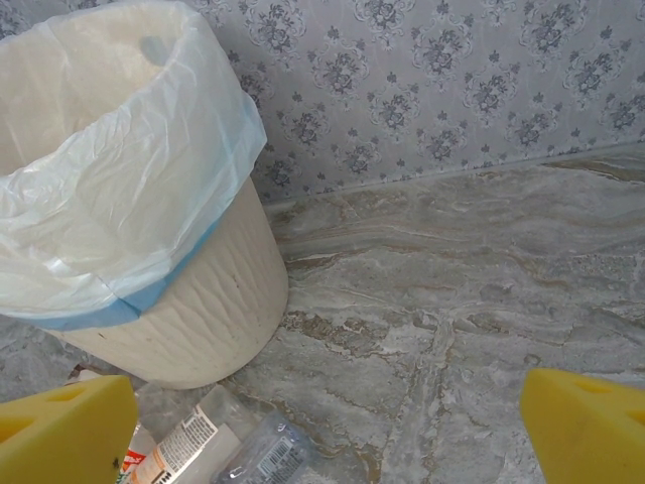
Prompt: Determine the lateral and vertical displacement of the end effector required to align it with the translucent white bag at [133, 138] in the gripper's frame. (Unit: m)
Response: 0.103 to the left; 0.033 up

Prompt: Looking at this photo, what's the depth of the translucent white bag at [133, 138] in m? Digits only.
Response: 0.211

